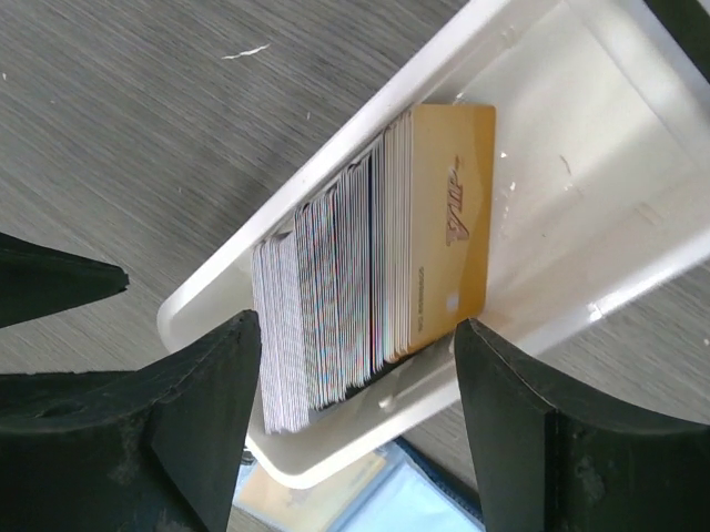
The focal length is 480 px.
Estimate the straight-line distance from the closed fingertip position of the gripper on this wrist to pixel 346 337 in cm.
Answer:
3.5

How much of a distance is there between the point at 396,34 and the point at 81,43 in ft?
0.56

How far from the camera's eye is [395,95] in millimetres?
151

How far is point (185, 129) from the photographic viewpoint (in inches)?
9.68

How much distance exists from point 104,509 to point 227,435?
51mm

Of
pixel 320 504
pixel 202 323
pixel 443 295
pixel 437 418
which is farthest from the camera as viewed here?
pixel 320 504

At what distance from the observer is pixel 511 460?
0.296 feet

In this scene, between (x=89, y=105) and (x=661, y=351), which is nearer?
(x=661, y=351)

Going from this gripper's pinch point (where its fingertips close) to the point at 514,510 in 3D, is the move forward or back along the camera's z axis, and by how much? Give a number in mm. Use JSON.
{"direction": "back", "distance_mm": 61}

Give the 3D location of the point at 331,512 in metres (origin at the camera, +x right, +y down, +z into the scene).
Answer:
(-0.013, 0.139, 0.269)

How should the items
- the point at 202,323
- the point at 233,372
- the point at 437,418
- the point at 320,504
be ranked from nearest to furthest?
the point at 233,372 → the point at 202,323 → the point at 437,418 → the point at 320,504

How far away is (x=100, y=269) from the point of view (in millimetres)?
207

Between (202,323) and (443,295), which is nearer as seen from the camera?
(443,295)

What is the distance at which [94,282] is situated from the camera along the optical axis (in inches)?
8.19

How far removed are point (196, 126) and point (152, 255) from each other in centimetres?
8.1

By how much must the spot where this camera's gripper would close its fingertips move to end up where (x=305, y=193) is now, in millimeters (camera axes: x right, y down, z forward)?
(-18, -43, 18)

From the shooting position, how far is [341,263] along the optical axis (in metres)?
0.17

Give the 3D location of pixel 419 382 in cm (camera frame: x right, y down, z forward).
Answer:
(2.5, 4.4, 18.1)

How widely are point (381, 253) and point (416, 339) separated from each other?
36mm

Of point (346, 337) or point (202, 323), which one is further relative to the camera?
point (202, 323)

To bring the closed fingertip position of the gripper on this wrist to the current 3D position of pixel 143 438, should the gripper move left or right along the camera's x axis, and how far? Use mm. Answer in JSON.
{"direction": "left", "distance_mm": 32}

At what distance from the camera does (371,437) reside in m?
0.18

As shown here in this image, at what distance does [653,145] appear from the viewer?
17.8 cm

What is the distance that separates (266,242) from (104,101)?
0.15 metres

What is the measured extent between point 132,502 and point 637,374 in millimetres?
205

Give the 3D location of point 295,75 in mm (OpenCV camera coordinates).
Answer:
(-27, -86, 218)

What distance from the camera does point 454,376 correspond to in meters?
0.17
